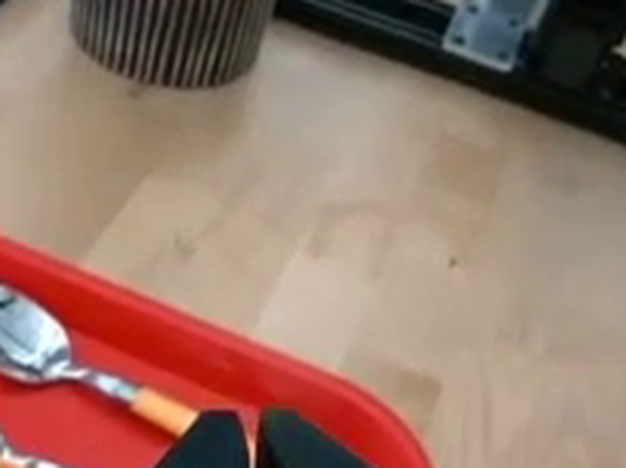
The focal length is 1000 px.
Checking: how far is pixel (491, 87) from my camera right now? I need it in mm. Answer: The camera sees pixel (491, 87) at a depth of 733 millimetres.
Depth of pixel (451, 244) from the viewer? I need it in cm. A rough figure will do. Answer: Pixel (451, 244) has a depth from the camera of 60 centimetres.
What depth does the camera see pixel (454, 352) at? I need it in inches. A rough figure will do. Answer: Pixel (454, 352) lies at roughly 21 inches from the camera.
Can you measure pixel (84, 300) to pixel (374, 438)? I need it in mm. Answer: The straight-line distance between pixel (84, 300) and pixel (374, 438) is 149 millimetres.
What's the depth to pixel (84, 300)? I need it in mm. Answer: The camera sees pixel (84, 300) at a depth of 465 millimetres.
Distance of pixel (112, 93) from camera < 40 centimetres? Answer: Nope
